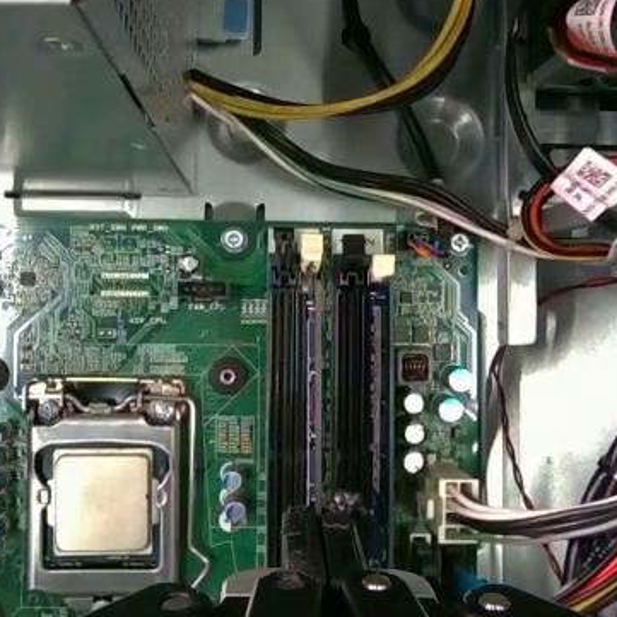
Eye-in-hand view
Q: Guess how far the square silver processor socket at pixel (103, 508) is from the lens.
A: The depth is 21 centimetres.
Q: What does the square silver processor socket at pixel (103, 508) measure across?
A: 3 centimetres, roughly.
